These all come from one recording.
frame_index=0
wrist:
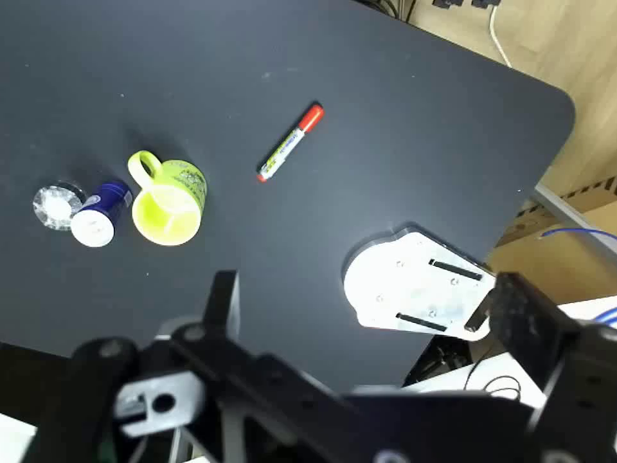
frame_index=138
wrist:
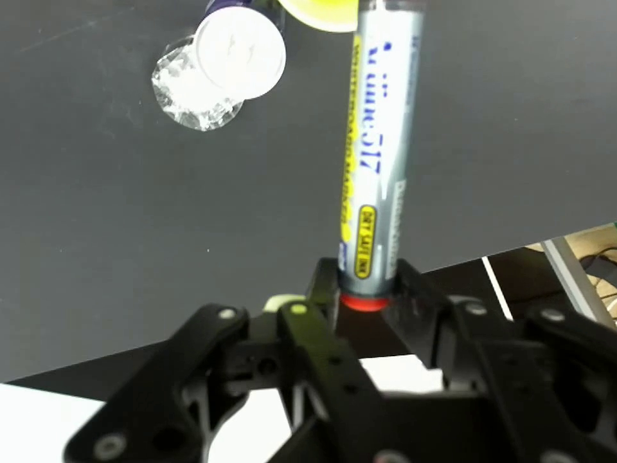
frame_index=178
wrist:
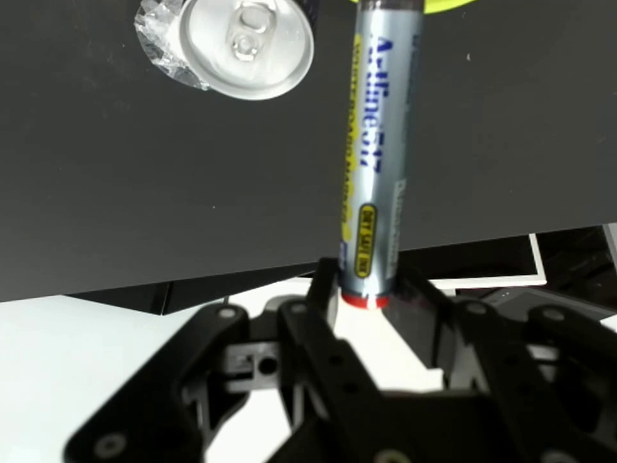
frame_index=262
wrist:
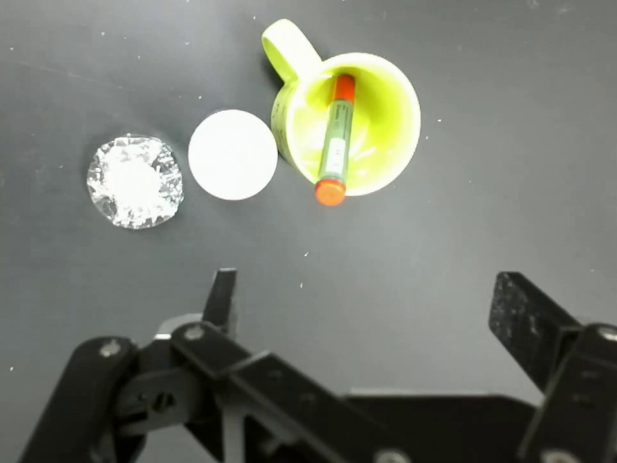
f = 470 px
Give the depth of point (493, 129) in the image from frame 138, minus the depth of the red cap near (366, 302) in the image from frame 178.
26.6cm
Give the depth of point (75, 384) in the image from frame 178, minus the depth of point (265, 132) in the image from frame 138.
58.3cm
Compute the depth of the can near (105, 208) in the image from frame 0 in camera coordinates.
59.0cm
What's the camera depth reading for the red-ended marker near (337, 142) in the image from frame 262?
30.0cm
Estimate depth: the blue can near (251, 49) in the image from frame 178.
18.3cm
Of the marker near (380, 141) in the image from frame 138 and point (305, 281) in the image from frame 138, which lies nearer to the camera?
The marker near (380, 141) in the image from frame 138
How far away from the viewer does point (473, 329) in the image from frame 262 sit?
47.0cm
